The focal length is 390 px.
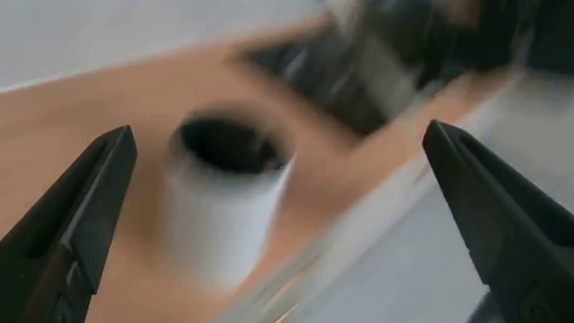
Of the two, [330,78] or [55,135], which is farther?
[330,78]

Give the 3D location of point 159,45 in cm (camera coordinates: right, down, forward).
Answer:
(-30.8, -28.1, 90.8)

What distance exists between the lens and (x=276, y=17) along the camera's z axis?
3.930 ft

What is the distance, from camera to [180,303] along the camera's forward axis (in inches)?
20.21

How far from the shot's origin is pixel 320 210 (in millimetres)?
734

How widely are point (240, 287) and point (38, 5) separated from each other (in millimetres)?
596

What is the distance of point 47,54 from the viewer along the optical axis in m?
0.71

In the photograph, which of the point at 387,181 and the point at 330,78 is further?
the point at 330,78

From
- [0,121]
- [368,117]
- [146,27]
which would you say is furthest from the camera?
[368,117]

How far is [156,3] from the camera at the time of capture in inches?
32.34

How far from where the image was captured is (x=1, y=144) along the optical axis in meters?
0.60

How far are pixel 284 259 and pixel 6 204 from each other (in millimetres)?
421

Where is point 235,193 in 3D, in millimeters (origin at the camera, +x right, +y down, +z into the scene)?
(-56, 35, 412)

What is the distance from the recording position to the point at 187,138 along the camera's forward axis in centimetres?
45.6

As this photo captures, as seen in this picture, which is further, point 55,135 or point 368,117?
point 368,117

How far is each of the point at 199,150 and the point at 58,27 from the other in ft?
1.53

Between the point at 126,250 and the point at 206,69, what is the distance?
0.56m

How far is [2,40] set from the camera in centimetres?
63.4

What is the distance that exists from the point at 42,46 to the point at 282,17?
2.403 ft

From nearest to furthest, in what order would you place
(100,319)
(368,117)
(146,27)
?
(100,319)
(146,27)
(368,117)

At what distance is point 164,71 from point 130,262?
52.8 cm

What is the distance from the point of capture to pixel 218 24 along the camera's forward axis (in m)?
1.02

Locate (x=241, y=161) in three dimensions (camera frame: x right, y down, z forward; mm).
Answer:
(-57, 0, 475)
